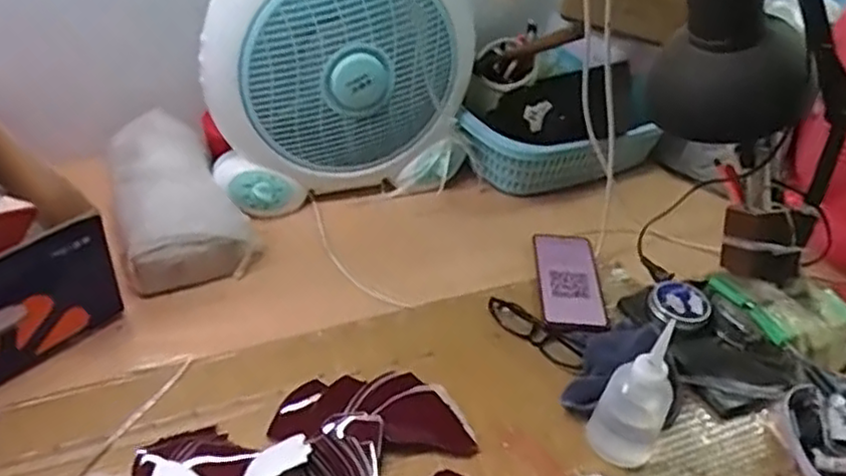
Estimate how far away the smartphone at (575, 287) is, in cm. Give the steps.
Edges: (560, 234), (576, 327)
Actual size parallel to the image plane ≈ 11.6 cm
Apparent size = √((576 - 560)² + (327 - 234)²) = 94 px
Focal length ≈ 710 px
Depth = focal length × actual size / apparent size = 710 × 11.6 / 94 = 87.6 cm
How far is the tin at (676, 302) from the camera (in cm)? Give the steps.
Edges: (647, 305), (711, 305)
Actual size parallel to the image plane ≈ 7.6 cm
Apparent size = 711 - 647 = 64 px
Depth = focal length × actual size / apparent size = 710 × 7.6 / 64 = 84.3 cm
